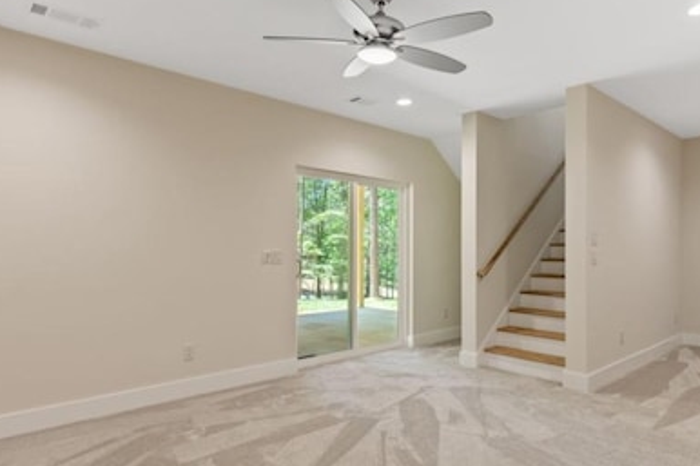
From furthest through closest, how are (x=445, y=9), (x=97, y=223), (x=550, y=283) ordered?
(x=550, y=283) > (x=97, y=223) > (x=445, y=9)

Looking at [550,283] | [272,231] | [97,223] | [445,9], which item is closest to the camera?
[445,9]

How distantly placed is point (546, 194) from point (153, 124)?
200 inches

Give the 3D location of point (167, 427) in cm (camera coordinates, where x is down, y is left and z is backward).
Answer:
(136, 128, -328)

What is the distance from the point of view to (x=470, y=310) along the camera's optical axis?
5177 mm

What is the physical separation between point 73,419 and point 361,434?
2064mm

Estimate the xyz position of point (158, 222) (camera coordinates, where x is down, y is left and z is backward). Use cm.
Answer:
(-8, 156, -386)

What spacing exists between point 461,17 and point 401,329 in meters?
4.39

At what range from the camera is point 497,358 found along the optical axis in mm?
5049

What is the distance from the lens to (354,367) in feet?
16.6

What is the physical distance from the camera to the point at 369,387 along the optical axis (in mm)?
4330

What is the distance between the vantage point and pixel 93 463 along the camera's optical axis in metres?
2.72

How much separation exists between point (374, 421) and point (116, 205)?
253 cm

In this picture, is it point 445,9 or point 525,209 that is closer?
point 445,9

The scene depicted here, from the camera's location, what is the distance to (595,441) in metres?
3.17

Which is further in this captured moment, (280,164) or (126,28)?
(280,164)

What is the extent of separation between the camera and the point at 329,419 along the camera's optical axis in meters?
3.48

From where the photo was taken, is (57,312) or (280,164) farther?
(280,164)

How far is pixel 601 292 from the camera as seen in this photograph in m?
4.53

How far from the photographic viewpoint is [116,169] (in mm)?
3643

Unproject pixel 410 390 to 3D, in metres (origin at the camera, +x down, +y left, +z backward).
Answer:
(1.41, -0.53, -4.24)

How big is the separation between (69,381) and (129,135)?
1.89m

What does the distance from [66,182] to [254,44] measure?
1678 millimetres
